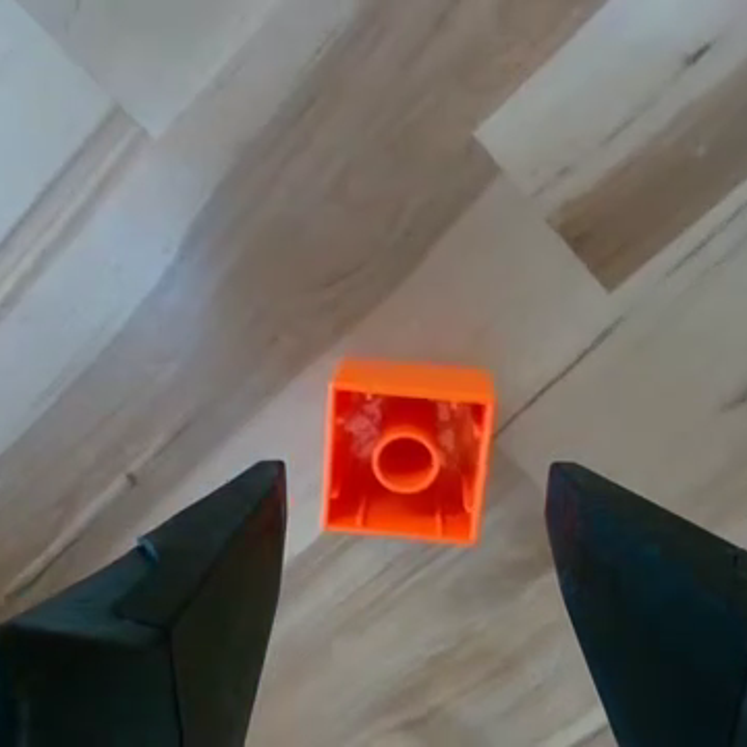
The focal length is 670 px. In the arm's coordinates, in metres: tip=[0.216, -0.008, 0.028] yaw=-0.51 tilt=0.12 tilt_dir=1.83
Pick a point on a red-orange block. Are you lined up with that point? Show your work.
Red-orange block: pixel (409, 424)
Spot straight below the gripper: (427, 440)
Gap right in the picture: about -0.004 m
Gap up in the picture: about 0.003 m
Picture right, in the arm's axes = (cos(yaw), sin(yaw)) = (cos(-0.51), sin(-0.51)) = (0.873, -0.488)
Picture up, in the arm's axes = (-sin(yaw), cos(yaw)) = (0.488, 0.873)
Move = gap right * picture right + gap up * picture up = -0.004 * (0.873, -0.488) + 0.003 * (0.488, 0.873) = (-0.002, 0.005) m
Target = tip + move = (0.216, -0.008) + (-0.002, 0.005) = (0.214, -0.003) m
Distance to move = sqrt((-0.002)^2 + 0.005^2) = 0.005 m
Lined up (within 0.02 m)? 0.005 < 0.02, so yes
